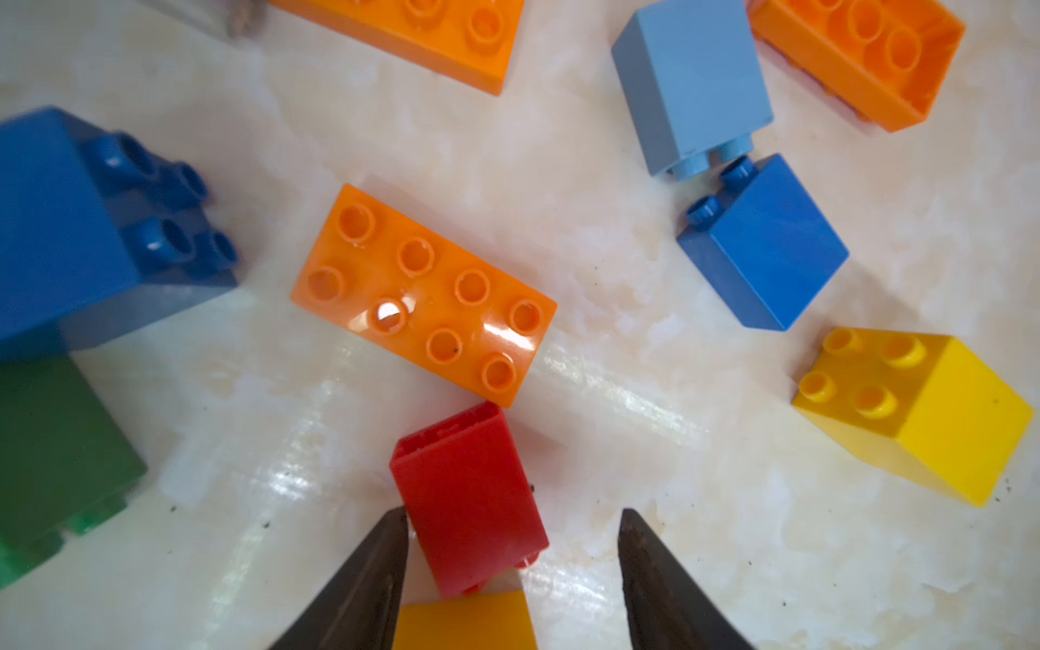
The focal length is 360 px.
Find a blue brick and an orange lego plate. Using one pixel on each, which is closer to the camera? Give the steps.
Blue brick: at (114, 253), depth ≈ 6.6 cm
Orange lego plate: at (388, 280), depth ≈ 9.4 cm
Depths: 6.6 < 9.4
Closer to the camera: blue brick
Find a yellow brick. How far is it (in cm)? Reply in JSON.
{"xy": [901, 394], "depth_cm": 10.2}
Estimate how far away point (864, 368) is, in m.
0.113
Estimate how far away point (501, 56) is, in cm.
9.7
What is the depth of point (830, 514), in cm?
13.4
